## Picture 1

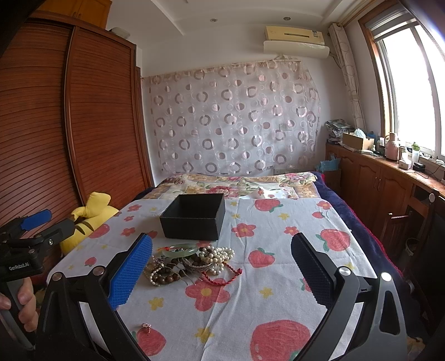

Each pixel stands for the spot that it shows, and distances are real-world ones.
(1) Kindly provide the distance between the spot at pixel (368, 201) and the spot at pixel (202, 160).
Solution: about 2.03 m
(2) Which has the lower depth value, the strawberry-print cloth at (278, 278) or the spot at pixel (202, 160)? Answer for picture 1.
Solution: the strawberry-print cloth at (278, 278)
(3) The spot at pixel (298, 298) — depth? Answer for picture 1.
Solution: about 0.20 m
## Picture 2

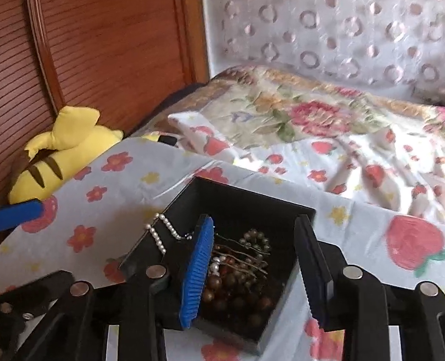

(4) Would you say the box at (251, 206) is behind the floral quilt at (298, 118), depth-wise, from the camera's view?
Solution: no
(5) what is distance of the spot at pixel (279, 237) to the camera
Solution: about 0.25 m
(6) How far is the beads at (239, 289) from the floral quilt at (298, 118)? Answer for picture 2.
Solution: about 0.86 m
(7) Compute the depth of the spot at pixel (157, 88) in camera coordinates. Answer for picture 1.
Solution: about 2.00 m
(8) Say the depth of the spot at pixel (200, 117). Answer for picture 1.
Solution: about 2.10 m
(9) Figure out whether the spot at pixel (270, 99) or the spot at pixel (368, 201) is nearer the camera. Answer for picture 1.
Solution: the spot at pixel (368, 201)
